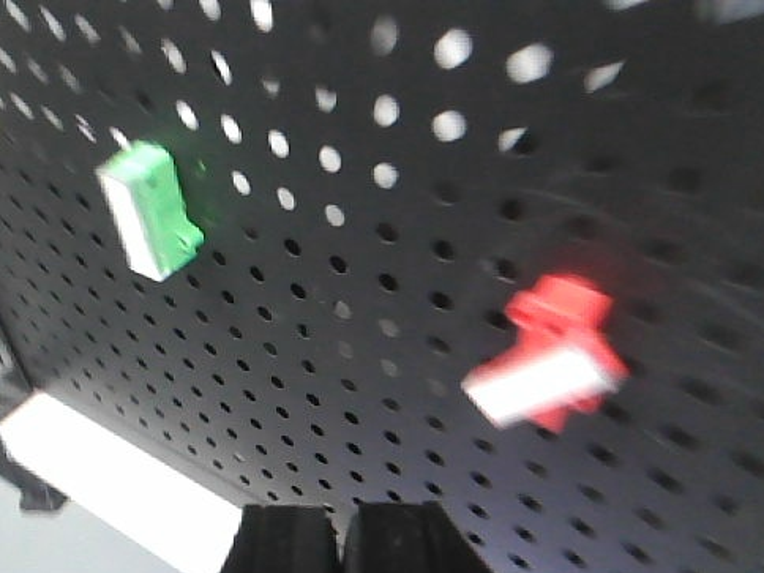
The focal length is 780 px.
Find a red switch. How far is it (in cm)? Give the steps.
Location: (550, 360)
Edges: (482, 414), (612, 302)
Span in the image = sqrt((612 - 482)**2 + (414 - 302)**2) = 172 px
True span ~ 4.4 cm
Distance from the camera = focal length * true span / span in the image = 780 * 4.4 / 172 = 20.0 cm
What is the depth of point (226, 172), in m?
0.238
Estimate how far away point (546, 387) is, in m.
0.194
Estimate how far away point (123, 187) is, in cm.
23.1
